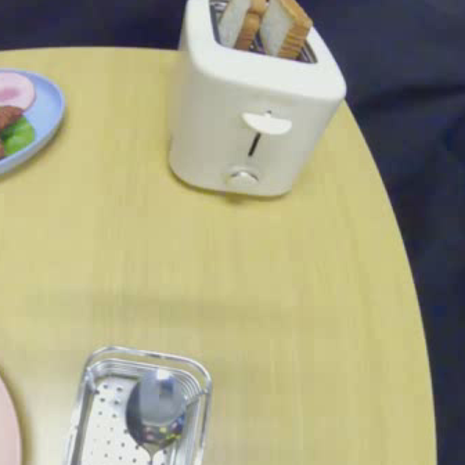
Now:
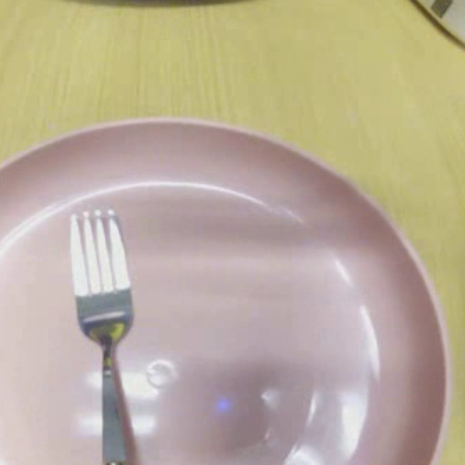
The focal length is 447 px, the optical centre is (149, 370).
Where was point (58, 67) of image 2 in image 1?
out of view
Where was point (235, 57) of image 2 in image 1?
out of view
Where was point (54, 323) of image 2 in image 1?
out of view
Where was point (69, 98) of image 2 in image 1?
out of view
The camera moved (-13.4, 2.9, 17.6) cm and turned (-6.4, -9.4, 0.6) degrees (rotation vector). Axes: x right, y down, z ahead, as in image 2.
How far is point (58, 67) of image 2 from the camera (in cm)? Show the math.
In image 1: out of view, so can't triangulate
Depth by eye ≈ 17.8 cm
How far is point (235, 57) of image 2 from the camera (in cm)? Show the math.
In image 1: out of view, so can't triangulate
Depth by eye ≈ 17.0 cm
